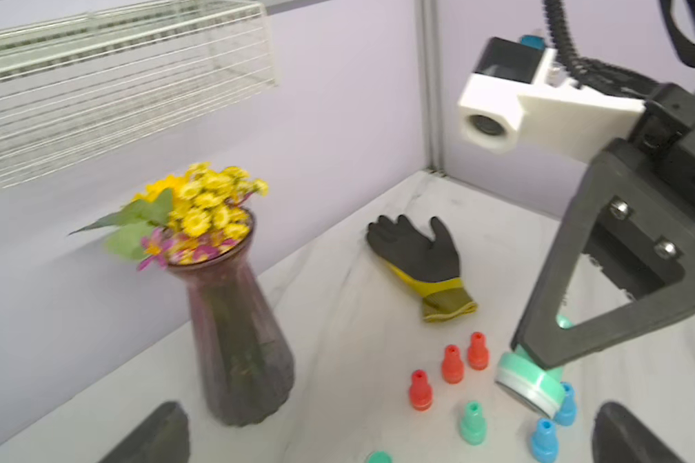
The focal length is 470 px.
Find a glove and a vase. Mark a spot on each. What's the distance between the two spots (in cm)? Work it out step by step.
Glove: at (427, 262), depth ≈ 70.1 cm
Vase: at (247, 365), depth ≈ 49.5 cm
Gap in the image plane ≈ 21.4 cm
Depth gap = 70.1 - 49.5 = 20.6 cm
Straight-line distance = √(gap in the image plane² + depth gap²) = √(21.4² + 20.6²) = 29.7 cm
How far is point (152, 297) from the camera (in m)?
0.637
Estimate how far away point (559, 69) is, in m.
0.221
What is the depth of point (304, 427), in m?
0.508
